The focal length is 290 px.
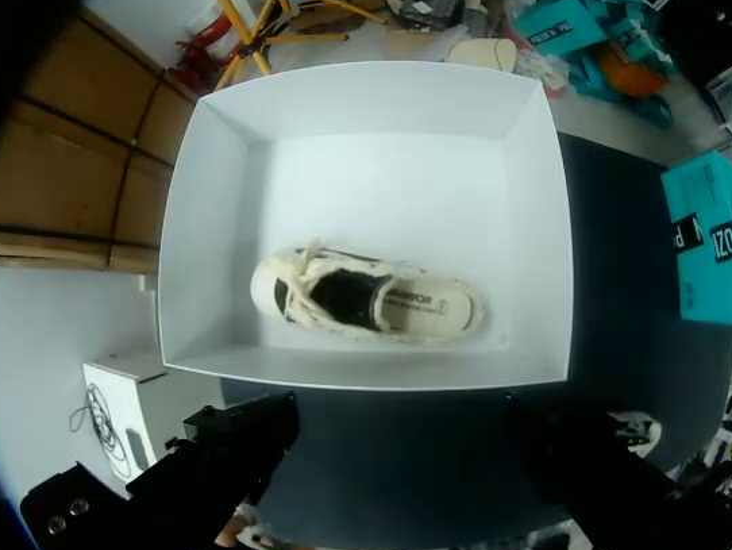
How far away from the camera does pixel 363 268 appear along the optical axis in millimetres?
272

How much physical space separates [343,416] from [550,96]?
153.6 cm

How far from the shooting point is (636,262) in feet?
0.98

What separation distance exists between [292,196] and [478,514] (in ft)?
1.80

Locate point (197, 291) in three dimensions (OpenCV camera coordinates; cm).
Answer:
(-19.7, 1.5, 29.2)

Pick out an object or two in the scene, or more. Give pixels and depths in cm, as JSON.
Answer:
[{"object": "white box", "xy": [539, 235], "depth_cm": 24.4}]

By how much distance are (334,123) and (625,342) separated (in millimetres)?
537

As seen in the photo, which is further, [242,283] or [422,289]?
[242,283]

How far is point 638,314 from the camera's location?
293 mm

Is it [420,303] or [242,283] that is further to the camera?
[242,283]

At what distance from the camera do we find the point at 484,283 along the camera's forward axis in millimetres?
329

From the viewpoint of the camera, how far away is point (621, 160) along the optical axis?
313 millimetres

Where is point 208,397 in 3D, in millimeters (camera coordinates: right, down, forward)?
(-801, 582, 1167)

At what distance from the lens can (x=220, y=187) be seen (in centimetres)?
32.6

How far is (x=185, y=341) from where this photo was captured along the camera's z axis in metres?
0.26

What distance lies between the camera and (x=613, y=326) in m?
0.30

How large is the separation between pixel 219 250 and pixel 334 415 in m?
0.26
